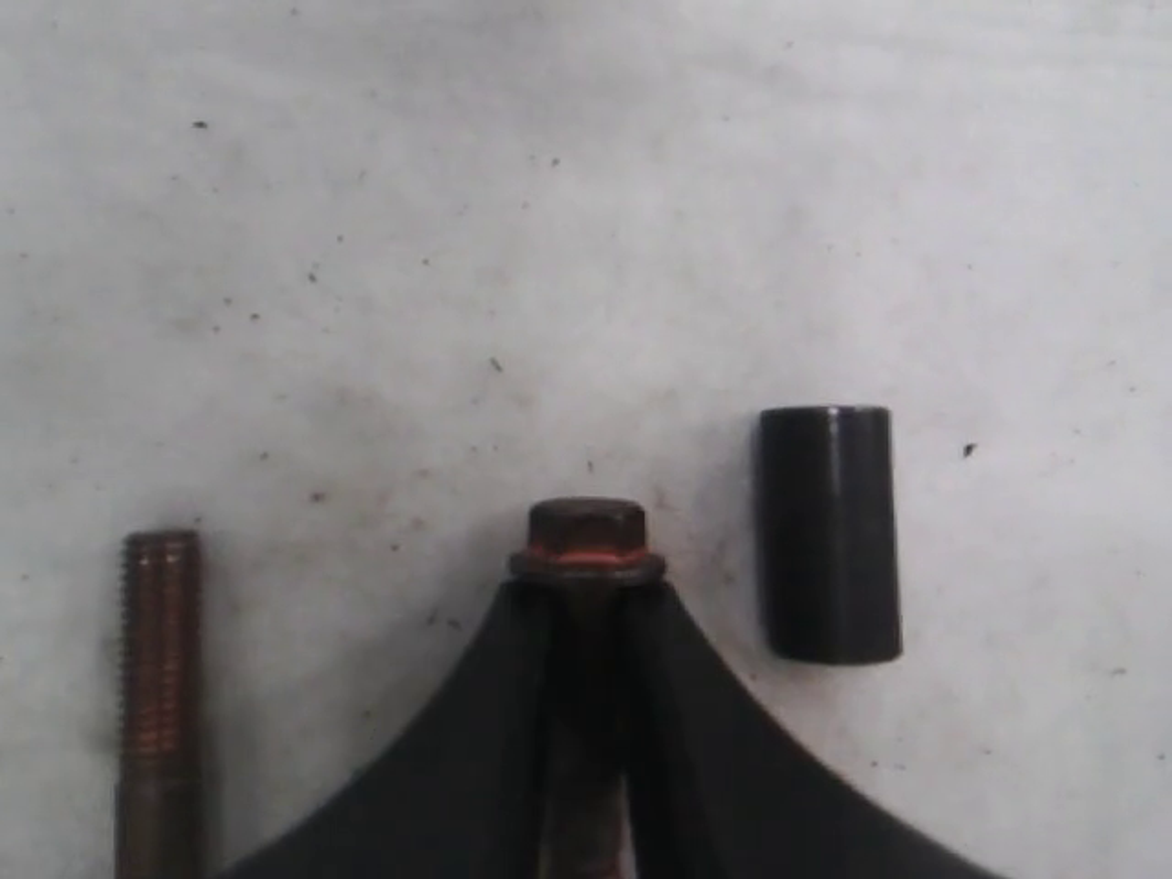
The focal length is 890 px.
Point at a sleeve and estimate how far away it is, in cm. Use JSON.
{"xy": [828, 531], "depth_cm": 11.8}
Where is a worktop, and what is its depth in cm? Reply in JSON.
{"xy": [552, 220], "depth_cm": 12.7}
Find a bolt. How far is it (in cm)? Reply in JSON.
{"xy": [586, 535], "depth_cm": 11.0}
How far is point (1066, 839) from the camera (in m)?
0.136
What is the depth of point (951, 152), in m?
0.141
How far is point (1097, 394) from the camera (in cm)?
14.3
